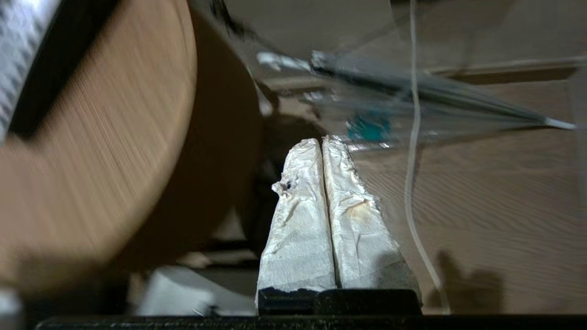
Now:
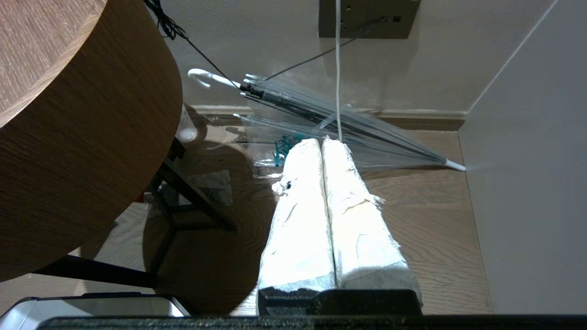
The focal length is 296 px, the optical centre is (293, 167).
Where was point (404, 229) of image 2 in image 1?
[490, 198]
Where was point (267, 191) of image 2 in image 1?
hidden
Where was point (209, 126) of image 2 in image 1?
[283, 100]
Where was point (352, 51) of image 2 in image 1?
[430, 14]
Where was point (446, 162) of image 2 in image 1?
[546, 121]
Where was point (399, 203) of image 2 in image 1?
[485, 170]
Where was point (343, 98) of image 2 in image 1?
[421, 60]
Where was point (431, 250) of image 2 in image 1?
[521, 220]
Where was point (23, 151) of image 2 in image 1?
[161, 209]
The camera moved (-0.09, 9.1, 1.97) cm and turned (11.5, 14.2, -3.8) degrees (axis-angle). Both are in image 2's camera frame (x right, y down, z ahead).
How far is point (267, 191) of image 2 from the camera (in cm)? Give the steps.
In image 1: hidden, so can't triangulate
Depth by eye ≈ 81.1 cm
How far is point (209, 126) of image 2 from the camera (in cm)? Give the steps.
In image 1: (283, 100)
Lens distortion: small
Without the rotation = (283, 100) rotated by (-11.5, -14.2, 3.8) degrees = (211, 156)
Disparity in y = 156 - 126 = 30 px
Pixels from centre = 156 - 167 = -11 px
Depth = (focal length * move down - pixels from centre * move ahead) / disparity = (296 * 9.1 - (-11) * 1.97) / 30 = (2693.6 - (-21.67)) / 30 = 2715.27 / 30 = 90.5 cm
